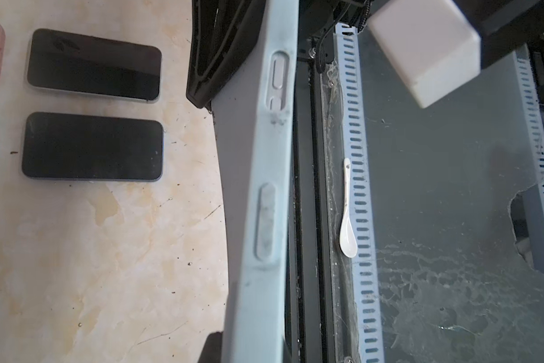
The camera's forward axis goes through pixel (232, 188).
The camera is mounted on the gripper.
Please state where the bare black phone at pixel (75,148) is relative to the camera as three numbers (x, y, z) in meters, using axes x right, y down, z forward. -> [-0.184, -0.034, 0.340]
